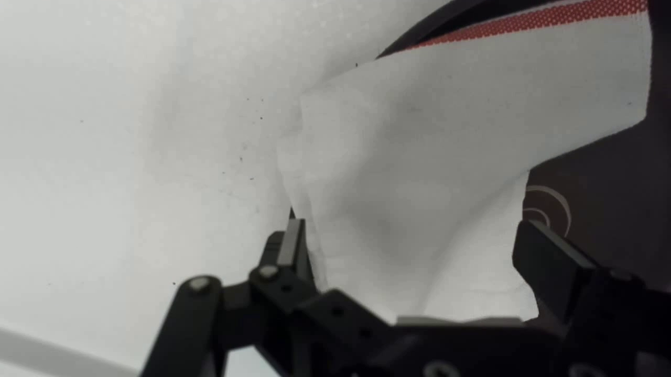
**Question:** Guess how far the spot at pixel (465, 254) is from the lens.
[A] 351 mm
[B] 243 mm
**Answer:** B

**Question:** How far is the spot at pixel (615, 217) from where the picture was taken?
[A] 456 mm
[B] 139 mm
[C] 77 mm
[D] 252 mm
**Answer:** D

**Question:** What's the distance to the spot at pixel (262, 289) from the camera position?
[A] 23 mm
[B] 65 mm
[C] 109 mm
[D] 39 mm
**Answer:** C

